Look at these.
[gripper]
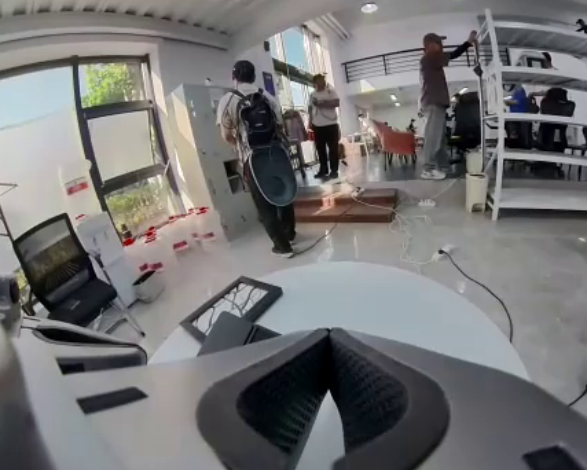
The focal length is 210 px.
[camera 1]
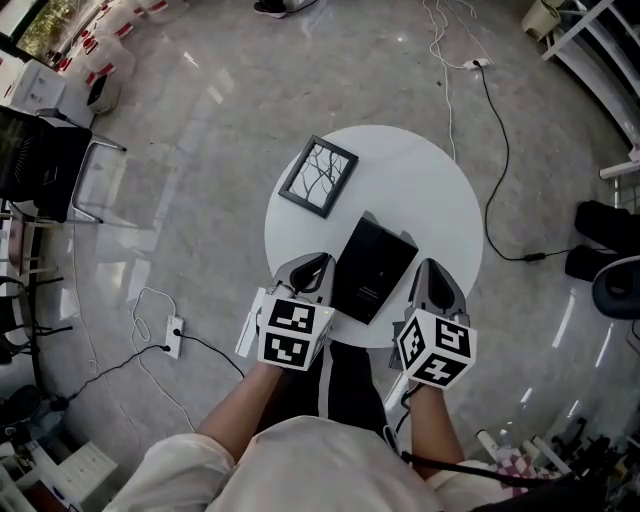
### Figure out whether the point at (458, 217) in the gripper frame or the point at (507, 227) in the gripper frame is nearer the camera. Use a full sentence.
Checking the point at (507, 227) in the gripper frame against the point at (458, 217) in the gripper frame, the one with less depth is the point at (507, 227) in the gripper frame.

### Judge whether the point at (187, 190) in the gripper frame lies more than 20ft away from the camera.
No

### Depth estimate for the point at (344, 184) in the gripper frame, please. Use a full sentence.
The camera is separated from the point at (344, 184) in the gripper frame by 9.4ft.

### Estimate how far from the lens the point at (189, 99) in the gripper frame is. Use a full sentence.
The photo places the point at (189, 99) in the gripper frame at a depth of 6.4ft.

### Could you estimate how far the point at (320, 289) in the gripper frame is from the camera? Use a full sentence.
The point at (320, 289) in the gripper frame lies at roughly 1.2ft from the camera.

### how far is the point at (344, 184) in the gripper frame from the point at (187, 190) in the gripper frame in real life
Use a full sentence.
The distance of the point at (187, 190) in the gripper frame from the point at (344, 184) in the gripper frame is about 6.8ft.

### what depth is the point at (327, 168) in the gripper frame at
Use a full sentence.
The point at (327, 168) in the gripper frame sits 12.0ft from the camera.

